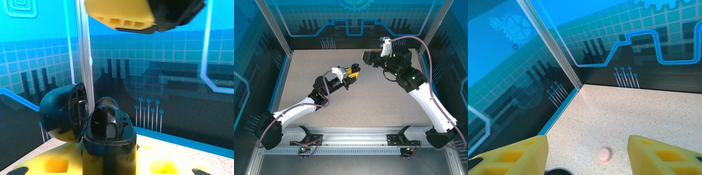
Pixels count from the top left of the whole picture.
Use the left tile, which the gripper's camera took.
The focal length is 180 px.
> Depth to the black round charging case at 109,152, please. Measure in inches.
2.3 inches, roughly.
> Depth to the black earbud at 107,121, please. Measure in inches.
2.5 inches, roughly.
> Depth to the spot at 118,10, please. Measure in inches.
6.0 inches, roughly.
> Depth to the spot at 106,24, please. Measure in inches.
6.5 inches, roughly.
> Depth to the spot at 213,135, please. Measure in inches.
26.0 inches, roughly.
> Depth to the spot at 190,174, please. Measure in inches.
2.4 inches, roughly.
